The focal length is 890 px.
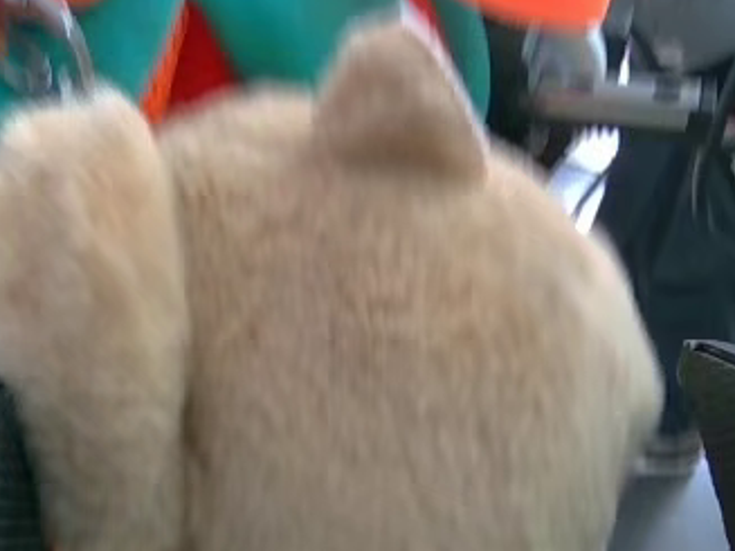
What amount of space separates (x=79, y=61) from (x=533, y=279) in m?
0.053

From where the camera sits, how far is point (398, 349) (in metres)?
0.083

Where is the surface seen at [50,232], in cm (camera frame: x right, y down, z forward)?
(-2.7, -0.4, 7.3)

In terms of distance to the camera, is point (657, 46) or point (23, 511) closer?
point (23, 511)

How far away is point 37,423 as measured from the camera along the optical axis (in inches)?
3.00

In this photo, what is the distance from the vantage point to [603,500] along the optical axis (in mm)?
87

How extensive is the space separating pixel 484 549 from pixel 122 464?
0.033m

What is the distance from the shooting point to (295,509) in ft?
0.259

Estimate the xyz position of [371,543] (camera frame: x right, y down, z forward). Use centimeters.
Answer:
(0.0, 2.4, 7.8)

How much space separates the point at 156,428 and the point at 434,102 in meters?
0.041

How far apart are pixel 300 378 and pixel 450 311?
0.051 ft

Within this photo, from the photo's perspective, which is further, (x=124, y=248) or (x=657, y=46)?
(x=657, y=46)

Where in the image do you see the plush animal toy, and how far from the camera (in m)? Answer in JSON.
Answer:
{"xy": [329, 441], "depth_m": 0.080}

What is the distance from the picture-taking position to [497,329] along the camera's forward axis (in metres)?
0.085

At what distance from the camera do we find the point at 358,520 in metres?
0.079

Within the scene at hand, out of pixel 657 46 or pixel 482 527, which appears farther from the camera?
pixel 657 46

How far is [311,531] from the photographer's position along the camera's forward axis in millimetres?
78

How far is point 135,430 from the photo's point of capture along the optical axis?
7.6 cm
